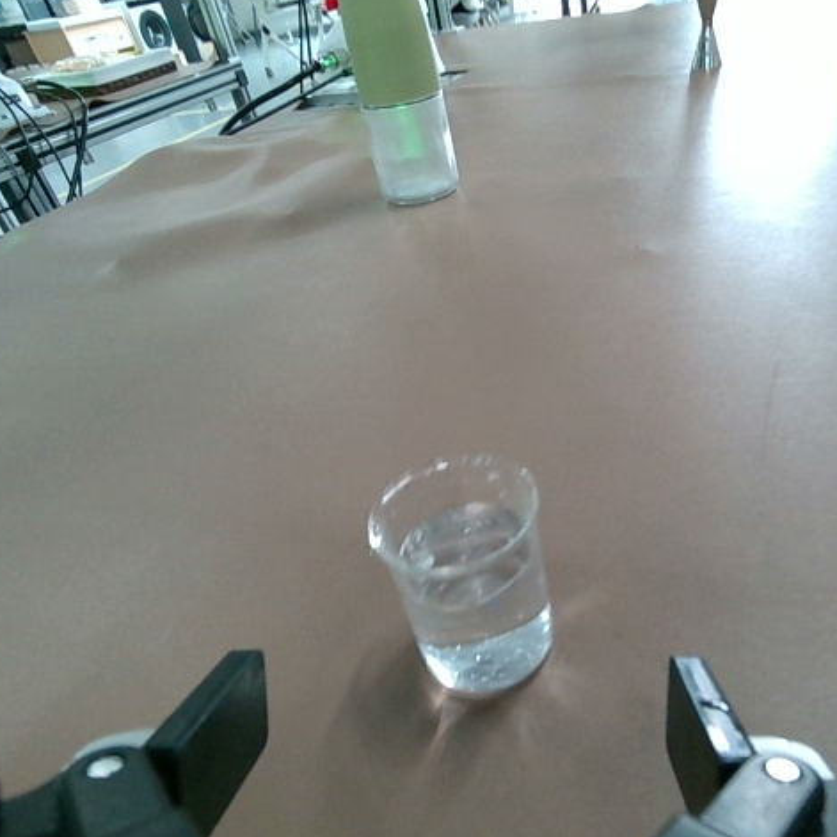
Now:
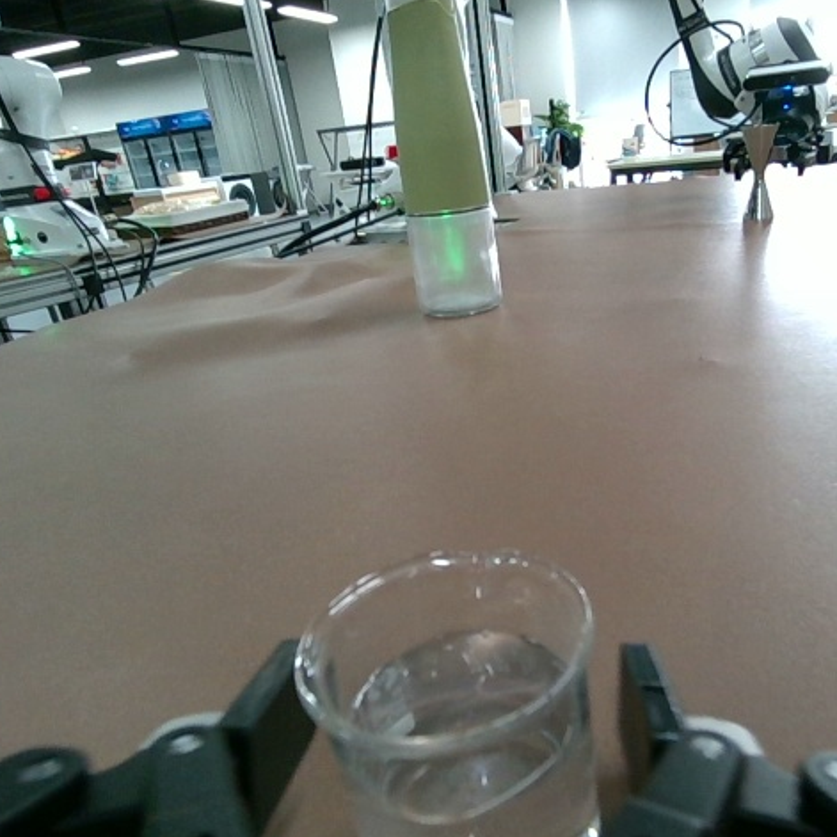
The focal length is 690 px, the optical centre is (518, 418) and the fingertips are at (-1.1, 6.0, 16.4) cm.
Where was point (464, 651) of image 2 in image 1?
[463, 515]
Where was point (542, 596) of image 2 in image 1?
[509, 481]
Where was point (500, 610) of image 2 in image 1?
[483, 490]
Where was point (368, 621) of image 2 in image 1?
[403, 504]
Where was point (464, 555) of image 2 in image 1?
[457, 458]
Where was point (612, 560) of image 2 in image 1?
[557, 445]
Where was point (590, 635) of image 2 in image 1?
[539, 508]
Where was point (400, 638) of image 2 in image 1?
[422, 512]
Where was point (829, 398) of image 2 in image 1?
[738, 285]
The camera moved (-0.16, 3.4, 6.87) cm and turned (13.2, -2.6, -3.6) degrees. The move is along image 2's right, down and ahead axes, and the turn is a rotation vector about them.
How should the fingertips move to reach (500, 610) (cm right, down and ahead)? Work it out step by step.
Same point in image 1: (483, 490)
Lens distortion: small
Without the rotation = (483, 490) rotated by (-13.2, 2.6, 3.6) degrees = (504, 656)
Parallax in y = 656 - 610 = 46 px
Pixels from centre = 656 - 418 = 238 px
Depth = (focal length * move down - pixels from centre * move ahead) / parallax = (690 * 3.4 - 238 * 6.87) / 46 = (2346 - 1635.06) / 46 = 710.94 / 46 = 15.5 cm
Right of the camera = (x - centre x) * depth / focal length = (500 - 518) * 15.5 / 690 = -0.4 cm
Down from the camera = (y - centre y) * depth / focal length = (610 - 418) * 15.5 / 690 = 4.3 cm
Offset = (right, down, depth) - fingertips = (-0.4, 4.3, 15.5) - (-1.1, 6.0, 16.4) = (0.7, -1.7, -0.9) cm
Would closing now pinch that exact spot? maybe
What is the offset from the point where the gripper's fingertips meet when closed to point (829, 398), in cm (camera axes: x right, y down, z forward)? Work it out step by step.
Same point in image 1: (738, 285)
Lens distortion: small
Without the rotation = (738, 285) rotated by (-13.2, 2.6, 3.6) degrees = (772, 460)
Parallax in y = 460 - 398 = 62 px
Pixels from centre = 460 - 418 = 42 px
Depth = (focal length * move down - pixels from centre * move ahead) / parallax = (690 * 3.4 - 42 * 6.87) / 62 = (2346 - 288.54) / 62 = 2057.46 / 62 = 33.2 cm
Right of the camera = (x - centre x) * depth / focal length = (829 - 518) * 33.2 / 690 = 15.0 cm
Down from the camera = (y - centre y) * depth / focal length = (398 - 418) * 33.2 / 690 = -1.0 cm
Offset = (right, down, depth) - fingertips = (15.0, -1.0, 33.2) - (-1.1, 6.0, 16.4) = (16.1, -7.0, 16.8) cm
Would closing now pinch that exact spot? no
